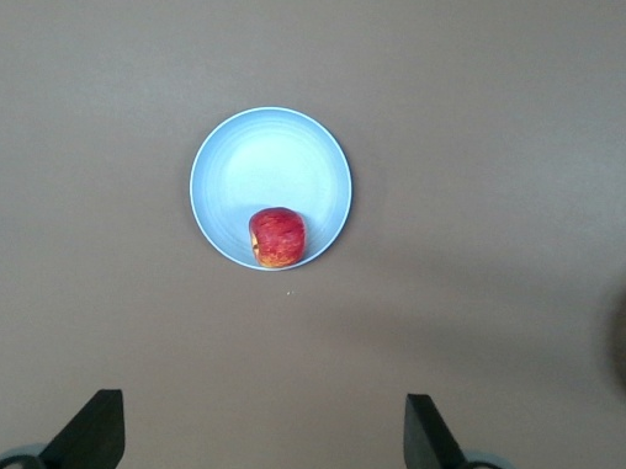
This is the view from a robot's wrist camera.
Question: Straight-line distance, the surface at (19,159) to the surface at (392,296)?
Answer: Somewhere around 0.526 m.

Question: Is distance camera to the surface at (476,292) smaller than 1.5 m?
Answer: yep

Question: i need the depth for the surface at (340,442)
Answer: 0.649 m or so.

